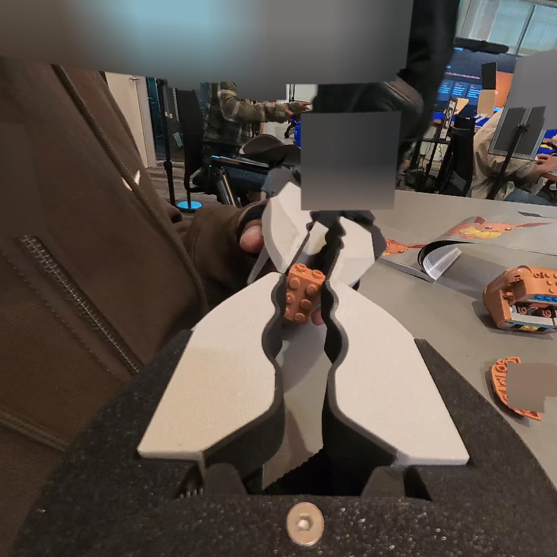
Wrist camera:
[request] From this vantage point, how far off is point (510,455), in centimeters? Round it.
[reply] I'd say 6 cm.
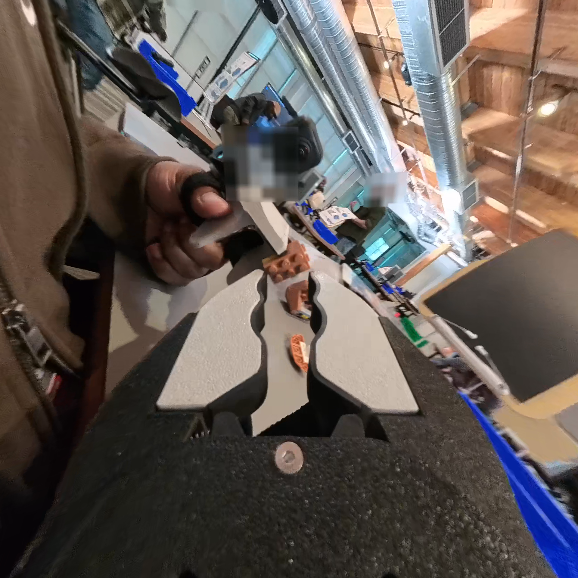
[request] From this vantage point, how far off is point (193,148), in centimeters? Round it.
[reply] I'd say 237 cm.
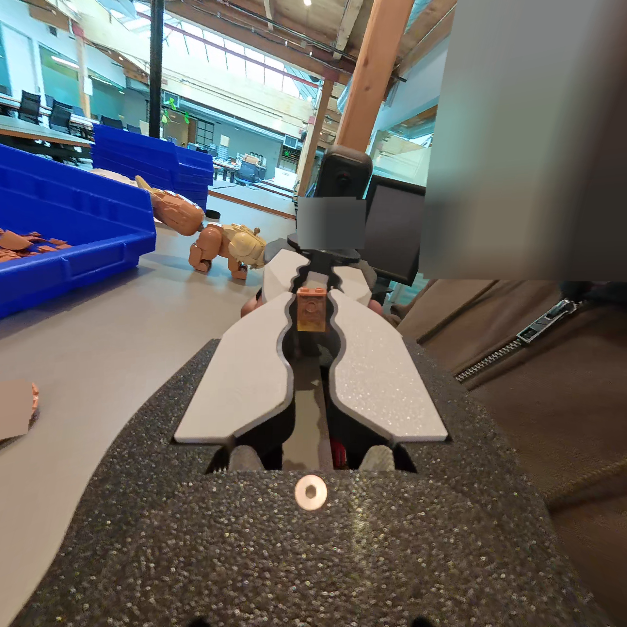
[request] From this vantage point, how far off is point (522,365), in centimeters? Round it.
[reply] I'd say 16 cm.
